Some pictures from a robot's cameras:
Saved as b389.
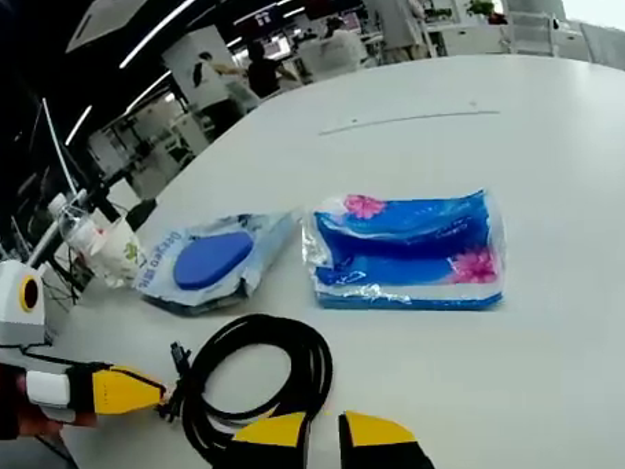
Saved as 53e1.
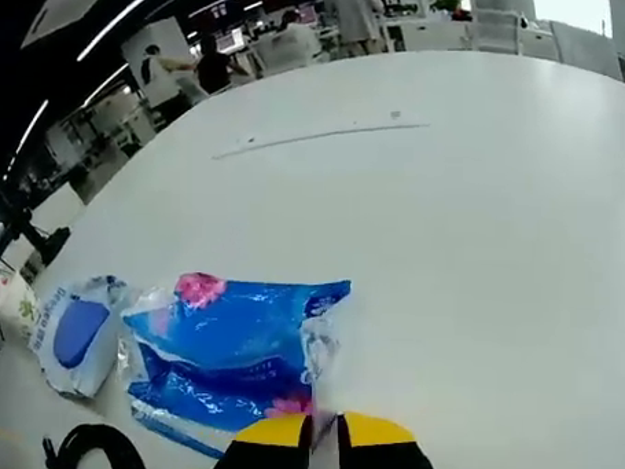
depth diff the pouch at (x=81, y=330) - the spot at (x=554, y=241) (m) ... 0.056
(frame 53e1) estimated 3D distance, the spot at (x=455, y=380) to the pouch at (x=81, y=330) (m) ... 0.301
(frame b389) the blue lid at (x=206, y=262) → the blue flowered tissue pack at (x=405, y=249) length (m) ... 0.198
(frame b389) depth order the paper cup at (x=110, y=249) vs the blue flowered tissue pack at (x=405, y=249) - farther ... paper cup
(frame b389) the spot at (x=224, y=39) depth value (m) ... 3.502
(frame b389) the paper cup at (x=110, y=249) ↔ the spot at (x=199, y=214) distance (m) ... 0.157
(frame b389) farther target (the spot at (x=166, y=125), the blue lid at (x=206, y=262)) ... spot at (x=166, y=125)
